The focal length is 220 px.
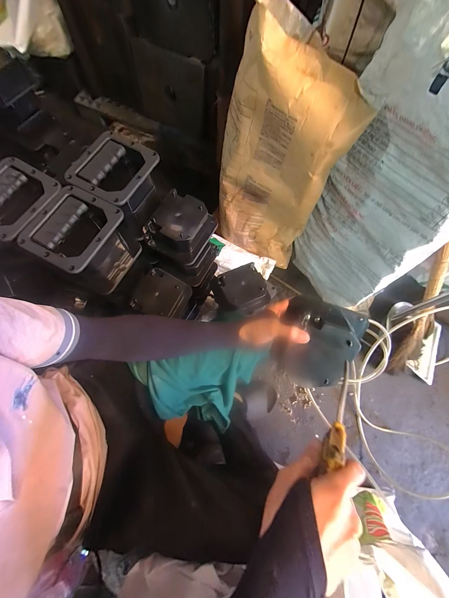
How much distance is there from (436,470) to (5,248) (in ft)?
5.476

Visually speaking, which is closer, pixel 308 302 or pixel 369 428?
pixel 308 302

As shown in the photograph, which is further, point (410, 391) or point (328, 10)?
point (410, 391)

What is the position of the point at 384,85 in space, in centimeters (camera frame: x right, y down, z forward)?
(31.6, -41.6, 46.6)

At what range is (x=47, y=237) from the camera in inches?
15.66

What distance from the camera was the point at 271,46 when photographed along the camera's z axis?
492 mm

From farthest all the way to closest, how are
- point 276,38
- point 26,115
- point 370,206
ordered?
1. point 26,115
2. point 370,206
3. point 276,38

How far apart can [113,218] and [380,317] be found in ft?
3.448

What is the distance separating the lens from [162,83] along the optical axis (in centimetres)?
105.4

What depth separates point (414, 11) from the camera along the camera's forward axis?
1.296 ft

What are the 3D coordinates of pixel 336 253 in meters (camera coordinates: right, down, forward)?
(0.388, -0.150, 0.774)

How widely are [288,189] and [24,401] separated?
29.67 inches

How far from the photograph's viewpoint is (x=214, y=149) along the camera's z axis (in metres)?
1.102

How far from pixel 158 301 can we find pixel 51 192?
0.963 feet

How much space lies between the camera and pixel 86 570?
539 millimetres

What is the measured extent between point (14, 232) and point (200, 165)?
3.158 ft

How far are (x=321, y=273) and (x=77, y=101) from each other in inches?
59.50

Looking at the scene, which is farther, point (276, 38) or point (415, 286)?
point (415, 286)

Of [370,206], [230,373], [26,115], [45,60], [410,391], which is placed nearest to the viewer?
[230,373]

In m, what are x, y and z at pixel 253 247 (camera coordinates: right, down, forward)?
(0.119, -0.203, 0.924)

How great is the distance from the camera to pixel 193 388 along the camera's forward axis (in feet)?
1.428

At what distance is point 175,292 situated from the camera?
1.876ft

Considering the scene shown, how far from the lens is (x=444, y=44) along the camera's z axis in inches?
14.74
